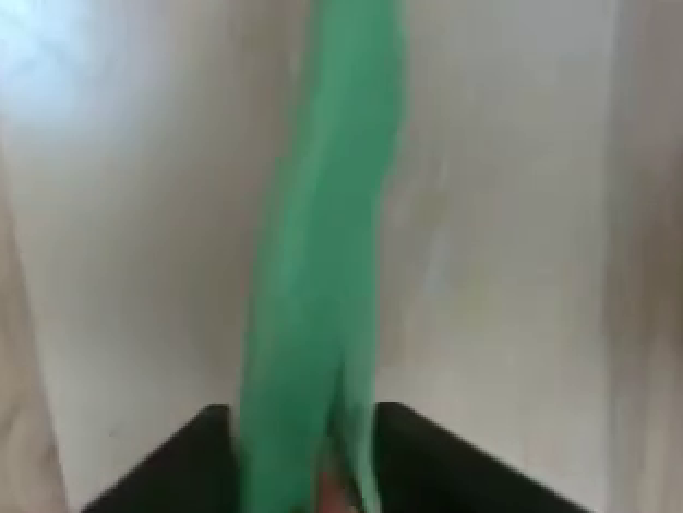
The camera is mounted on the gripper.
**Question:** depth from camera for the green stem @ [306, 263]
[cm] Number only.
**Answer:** 9.9

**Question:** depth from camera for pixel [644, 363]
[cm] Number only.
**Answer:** 12.5

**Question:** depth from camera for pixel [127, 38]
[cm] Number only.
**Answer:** 9.8

